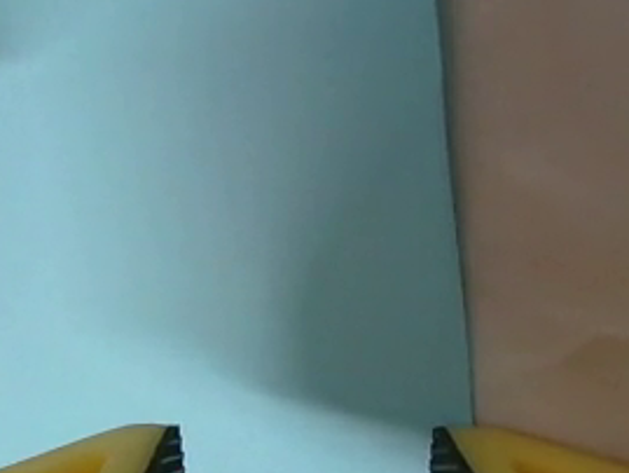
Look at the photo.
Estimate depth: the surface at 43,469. 8.3 centimeters
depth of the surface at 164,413 12.0 centimeters
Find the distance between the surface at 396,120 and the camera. 8.6 centimeters
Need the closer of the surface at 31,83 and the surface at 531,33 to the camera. The surface at 531,33
